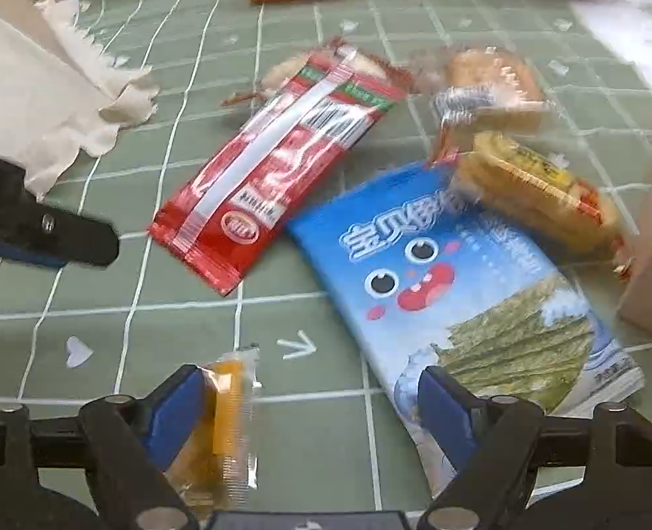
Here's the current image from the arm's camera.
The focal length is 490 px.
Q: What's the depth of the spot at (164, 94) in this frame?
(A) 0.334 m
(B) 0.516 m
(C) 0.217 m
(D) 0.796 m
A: (A) 0.334 m
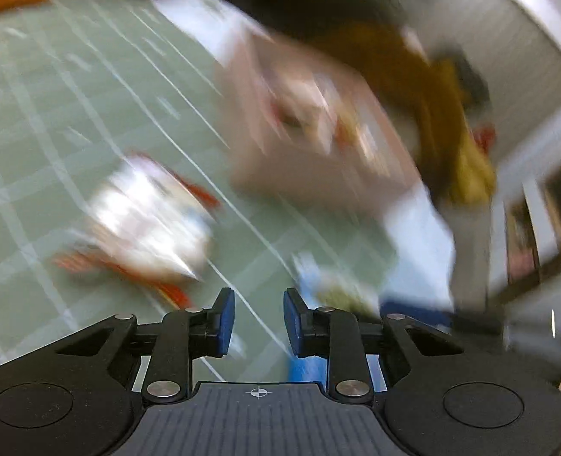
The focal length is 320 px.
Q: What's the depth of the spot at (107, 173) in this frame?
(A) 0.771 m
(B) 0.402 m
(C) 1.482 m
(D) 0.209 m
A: (D) 0.209 m
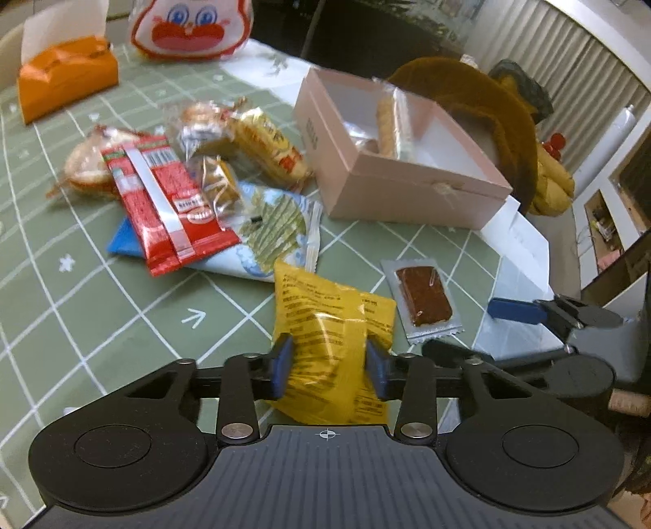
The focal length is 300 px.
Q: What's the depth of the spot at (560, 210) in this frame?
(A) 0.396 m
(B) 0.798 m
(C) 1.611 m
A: (C) 1.611 m
